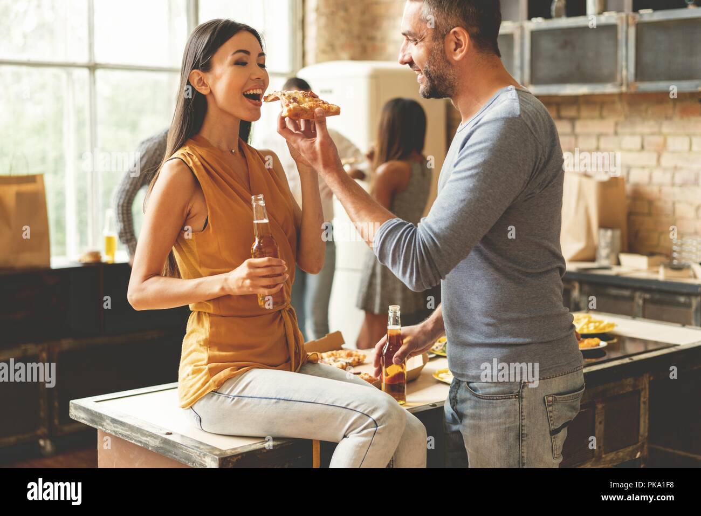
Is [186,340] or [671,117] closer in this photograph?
[186,340]

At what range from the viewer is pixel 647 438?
2867mm

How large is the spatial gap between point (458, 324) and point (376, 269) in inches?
101

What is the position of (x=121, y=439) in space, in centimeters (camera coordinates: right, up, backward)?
(-58, -46, -215)

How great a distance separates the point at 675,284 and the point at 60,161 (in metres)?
3.68

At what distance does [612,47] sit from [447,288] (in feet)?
11.5

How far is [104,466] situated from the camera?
2.22 metres

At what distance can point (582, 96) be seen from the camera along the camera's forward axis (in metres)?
5.57

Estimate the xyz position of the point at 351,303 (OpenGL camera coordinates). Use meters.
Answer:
(0.01, -0.32, -5.89)

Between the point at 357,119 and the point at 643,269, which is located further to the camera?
the point at 357,119

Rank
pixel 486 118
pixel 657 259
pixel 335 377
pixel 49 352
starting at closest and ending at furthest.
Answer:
pixel 486 118 → pixel 335 377 → pixel 49 352 → pixel 657 259

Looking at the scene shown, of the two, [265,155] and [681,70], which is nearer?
[265,155]

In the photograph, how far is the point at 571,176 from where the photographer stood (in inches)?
204

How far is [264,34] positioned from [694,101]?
3.07 metres

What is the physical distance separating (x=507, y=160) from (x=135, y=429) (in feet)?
3.58

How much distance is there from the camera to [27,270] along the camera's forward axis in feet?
13.3

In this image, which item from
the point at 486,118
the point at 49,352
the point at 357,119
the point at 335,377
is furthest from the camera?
the point at 357,119

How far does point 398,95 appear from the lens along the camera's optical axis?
19.4 ft

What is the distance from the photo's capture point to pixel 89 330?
4293mm

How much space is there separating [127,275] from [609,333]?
2.51 m

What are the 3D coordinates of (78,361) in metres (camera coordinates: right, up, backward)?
(-1.38, -0.53, -4.27)

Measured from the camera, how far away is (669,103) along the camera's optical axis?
5.12 meters

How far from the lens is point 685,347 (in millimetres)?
2920
